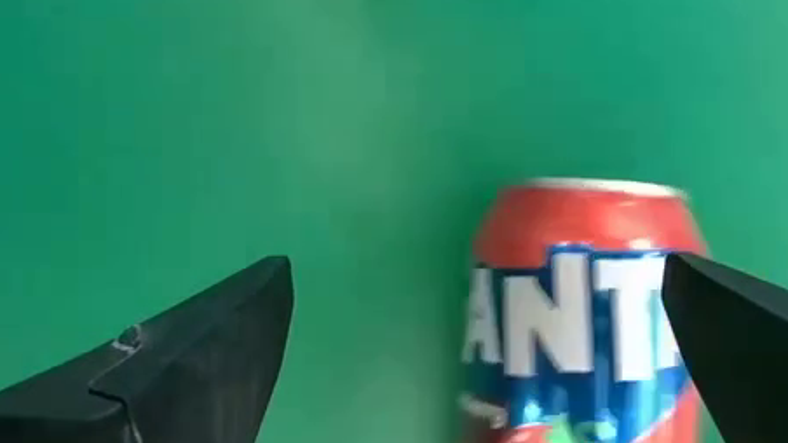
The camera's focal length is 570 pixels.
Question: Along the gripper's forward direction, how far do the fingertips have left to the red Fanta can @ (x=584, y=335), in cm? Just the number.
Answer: 3.6

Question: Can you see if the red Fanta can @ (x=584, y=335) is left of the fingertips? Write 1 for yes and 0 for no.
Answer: 0

